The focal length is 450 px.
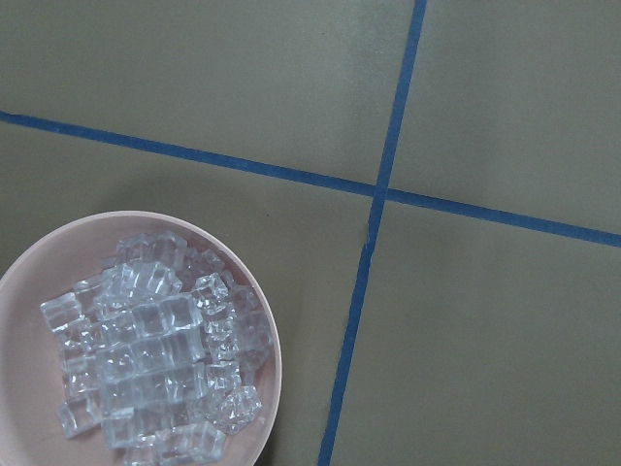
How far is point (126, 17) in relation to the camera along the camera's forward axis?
1.323ft

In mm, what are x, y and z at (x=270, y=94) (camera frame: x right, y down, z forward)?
(-36, -119, 390)

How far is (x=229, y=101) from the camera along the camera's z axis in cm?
39.2

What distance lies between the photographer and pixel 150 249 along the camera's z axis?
32.4cm

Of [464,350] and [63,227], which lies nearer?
[63,227]

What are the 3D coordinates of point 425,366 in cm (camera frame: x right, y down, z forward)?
(9.3, 11.0, 36.7)

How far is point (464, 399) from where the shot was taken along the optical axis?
36.3cm

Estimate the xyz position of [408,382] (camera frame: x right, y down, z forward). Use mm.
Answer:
(79, 123, 367)

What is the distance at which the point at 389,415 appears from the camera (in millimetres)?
366

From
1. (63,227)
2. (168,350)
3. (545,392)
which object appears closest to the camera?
(63,227)

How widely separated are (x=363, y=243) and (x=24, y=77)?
0.34 metres

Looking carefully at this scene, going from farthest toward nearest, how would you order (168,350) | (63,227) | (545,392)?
(545,392)
(168,350)
(63,227)

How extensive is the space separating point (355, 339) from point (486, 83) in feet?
0.79

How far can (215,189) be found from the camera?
0.39 metres

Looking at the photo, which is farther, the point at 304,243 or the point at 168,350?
the point at 304,243

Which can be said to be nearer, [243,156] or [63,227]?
[63,227]

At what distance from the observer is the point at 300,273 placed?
37.7cm

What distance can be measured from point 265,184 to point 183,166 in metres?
0.07

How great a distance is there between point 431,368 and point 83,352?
27.1cm

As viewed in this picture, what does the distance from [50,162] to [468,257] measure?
371 millimetres

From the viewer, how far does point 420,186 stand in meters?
0.38

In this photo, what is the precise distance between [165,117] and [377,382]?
0.29 meters

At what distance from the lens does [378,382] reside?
1.207 feet
